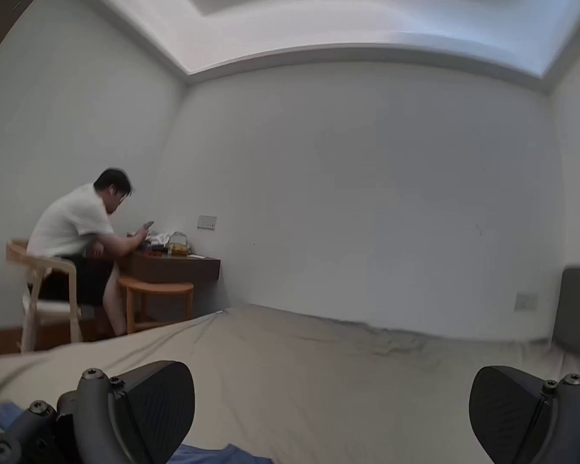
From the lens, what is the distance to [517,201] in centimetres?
101.5

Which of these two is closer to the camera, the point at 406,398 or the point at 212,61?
the point at 406,398

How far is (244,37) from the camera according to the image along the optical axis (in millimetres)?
1722

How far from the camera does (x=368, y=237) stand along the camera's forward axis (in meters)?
1.335

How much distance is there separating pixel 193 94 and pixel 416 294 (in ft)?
8.354

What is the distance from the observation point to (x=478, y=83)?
1174 millimetres

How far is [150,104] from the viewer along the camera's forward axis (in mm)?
1843

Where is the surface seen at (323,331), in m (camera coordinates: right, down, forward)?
(0.155, 0.494, 1.136)

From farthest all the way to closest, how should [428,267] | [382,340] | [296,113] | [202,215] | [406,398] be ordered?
[202,215] → [296,113] → [428,267] → [382,340] → [406,398]

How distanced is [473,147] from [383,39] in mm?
1080

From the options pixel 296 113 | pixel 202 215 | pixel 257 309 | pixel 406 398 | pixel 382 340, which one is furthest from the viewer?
pixel 202 215

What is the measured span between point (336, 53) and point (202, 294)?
2.042m

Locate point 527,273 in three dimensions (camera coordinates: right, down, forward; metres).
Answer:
(1.368, 0.230, 0.939)

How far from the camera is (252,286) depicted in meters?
1.566

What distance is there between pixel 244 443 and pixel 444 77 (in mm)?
2135

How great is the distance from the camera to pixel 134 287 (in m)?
1.040

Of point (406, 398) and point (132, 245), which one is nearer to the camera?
point (406, 398)

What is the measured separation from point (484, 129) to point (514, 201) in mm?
511

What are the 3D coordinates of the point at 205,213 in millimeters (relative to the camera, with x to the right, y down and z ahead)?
(-637, -137, 1780)

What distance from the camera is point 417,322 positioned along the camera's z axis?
3.835 ft

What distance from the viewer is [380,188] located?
134.4 centimetres

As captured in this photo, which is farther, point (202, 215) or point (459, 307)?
point (202, 215)

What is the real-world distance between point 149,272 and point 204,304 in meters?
0.637
